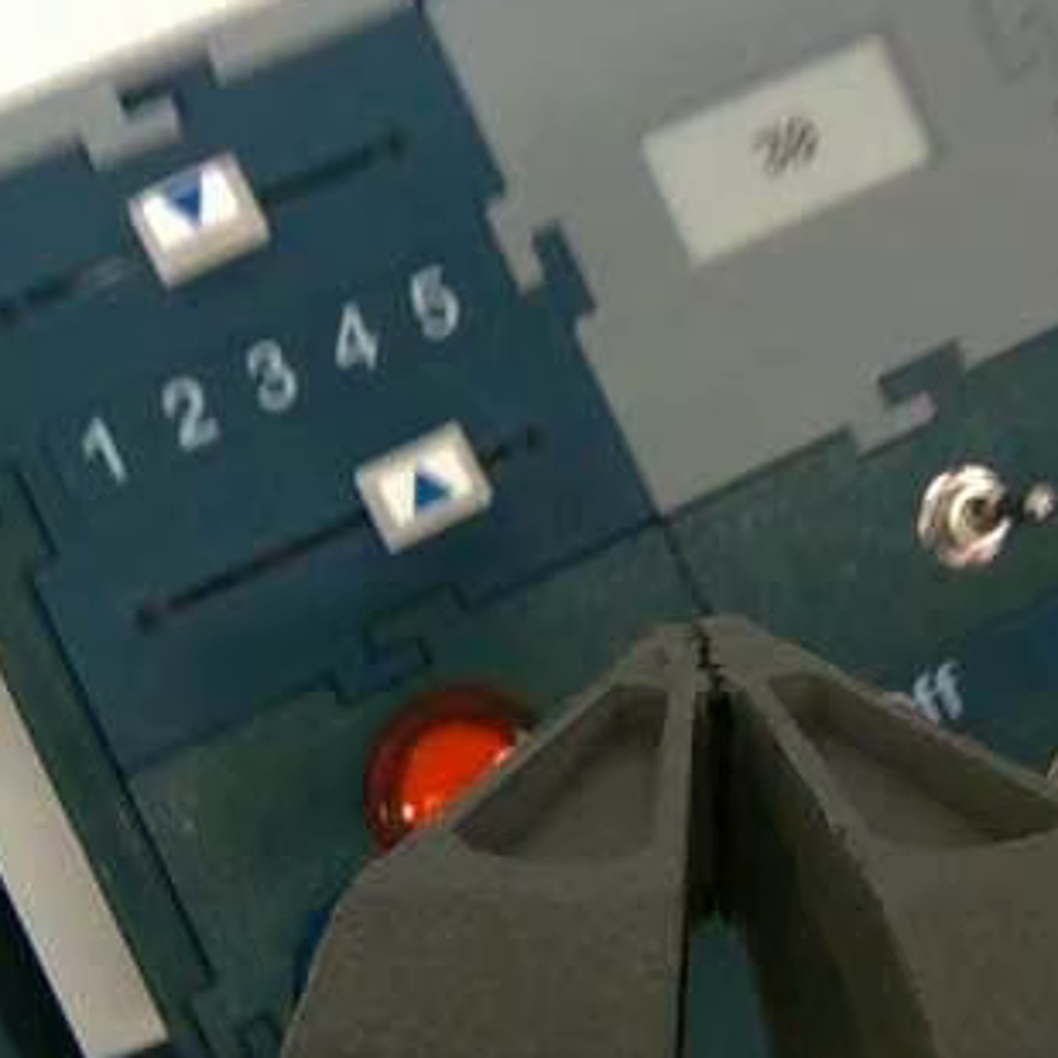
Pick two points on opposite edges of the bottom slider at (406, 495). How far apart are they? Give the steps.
Physical size ≈ 2.0 cm
Endpoints: (368, 515), (478, 460)
Apparent size = √((478 - 368)² + (515 - 460)²) = 123 px
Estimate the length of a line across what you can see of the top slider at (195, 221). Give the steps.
Physical size ≈ 1.8 cm
Endpoints: (146, 246), (250, 194)
Apparent size = √((250 - 146)² + (246 - 194)²) = 116 px
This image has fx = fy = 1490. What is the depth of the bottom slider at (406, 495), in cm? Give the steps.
Depth = focal length × physical size / apparent size = 1490 × 2.0 / 123 = 24.2 cm
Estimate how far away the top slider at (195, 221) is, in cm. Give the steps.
Depth = focal length × physical size / apparent size = 1490 × 1.8 / 116 = 23.1 cm
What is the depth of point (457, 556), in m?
0.253
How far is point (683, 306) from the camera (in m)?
0.262
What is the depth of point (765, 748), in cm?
10.8
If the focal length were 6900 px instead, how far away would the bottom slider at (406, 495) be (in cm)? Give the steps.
Depth = focal length × physical size / apparent size = 6900 × 2.0 / 123 = 112.2 cm
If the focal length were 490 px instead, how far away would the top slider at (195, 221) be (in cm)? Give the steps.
Depth = focal length × physical size / apparent size = 490 × 1.8 / 116 = 7.6 cm
